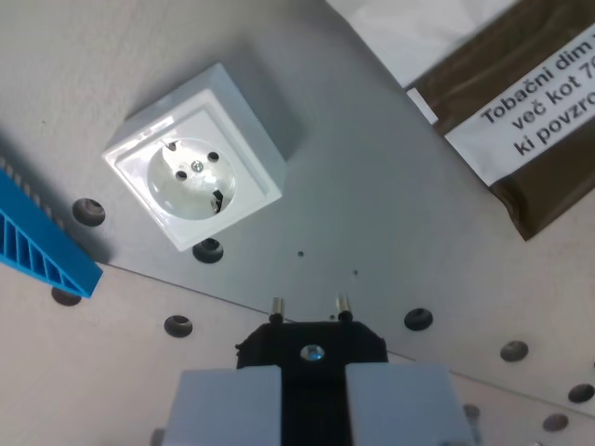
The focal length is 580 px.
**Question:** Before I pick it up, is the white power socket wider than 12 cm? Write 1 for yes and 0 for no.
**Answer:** 0

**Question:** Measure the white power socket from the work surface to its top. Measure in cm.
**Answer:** Around 5.0 cm

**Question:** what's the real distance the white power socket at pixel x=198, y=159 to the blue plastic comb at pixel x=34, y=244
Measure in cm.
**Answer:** Around 9.6 cm

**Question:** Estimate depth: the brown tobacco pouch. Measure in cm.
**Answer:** Around 27.6 cm

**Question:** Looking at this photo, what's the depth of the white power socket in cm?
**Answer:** Around 27.3 cm

